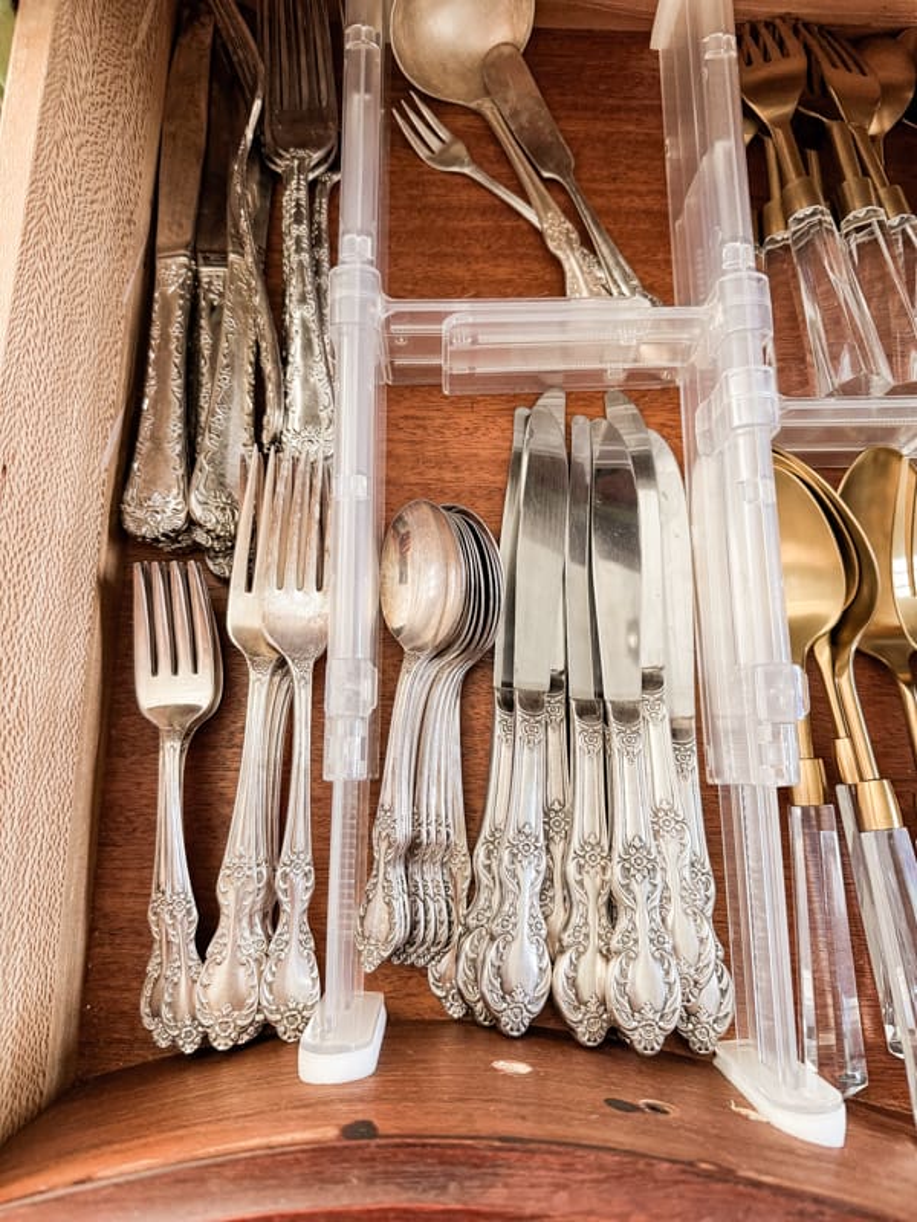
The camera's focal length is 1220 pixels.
Comparing the real dimensions of the silver spoon at 421,639 and the silver fork at 252,807, the bigger is the silver fork.
The silver fork at 252,807 sits 0.40 m from the camera.
In this image, the depth of the silver spoon at 421,639 is roughly 0.41 m.
